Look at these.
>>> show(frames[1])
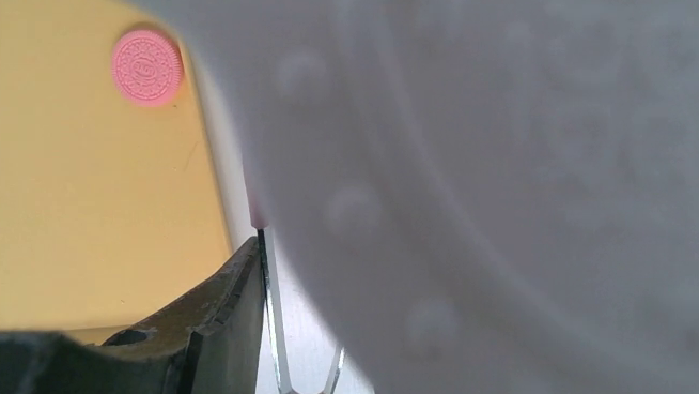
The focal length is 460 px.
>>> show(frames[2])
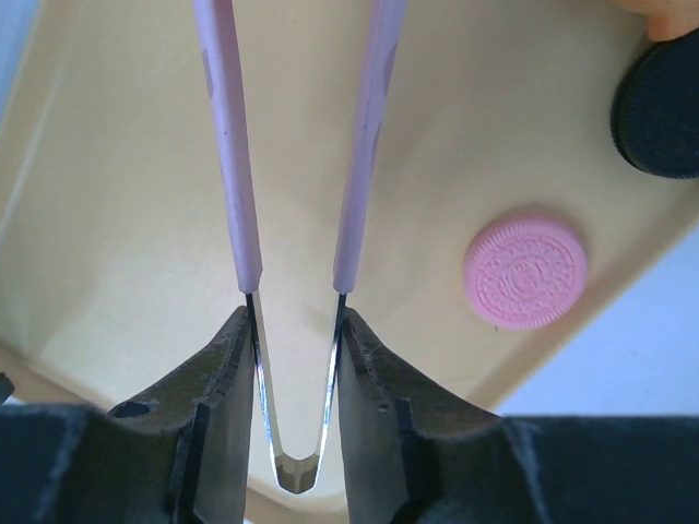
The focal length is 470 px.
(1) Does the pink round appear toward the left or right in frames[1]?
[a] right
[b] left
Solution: b
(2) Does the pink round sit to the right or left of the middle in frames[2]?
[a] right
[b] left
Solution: a
